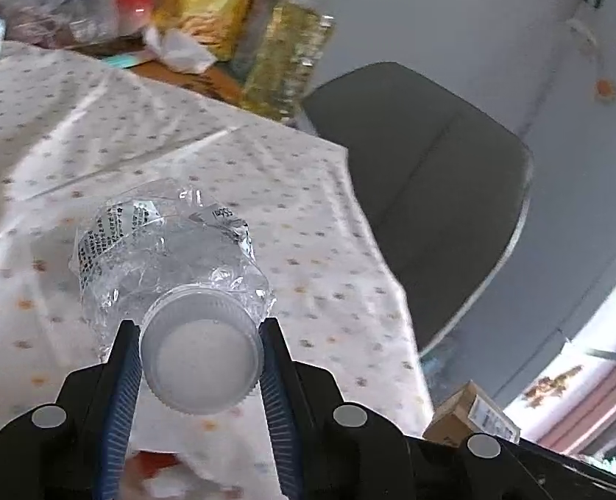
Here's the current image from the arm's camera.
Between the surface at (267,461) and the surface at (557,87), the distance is 1277 mm.
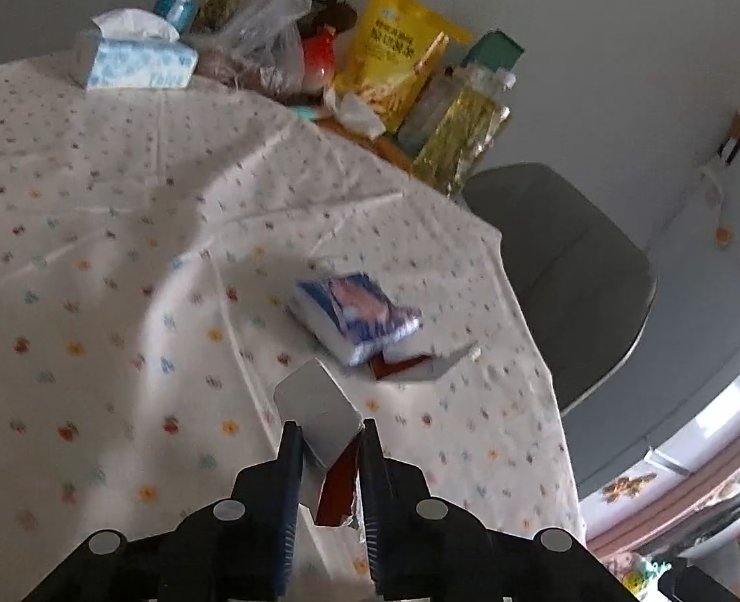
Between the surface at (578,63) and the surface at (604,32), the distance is 134 mm.
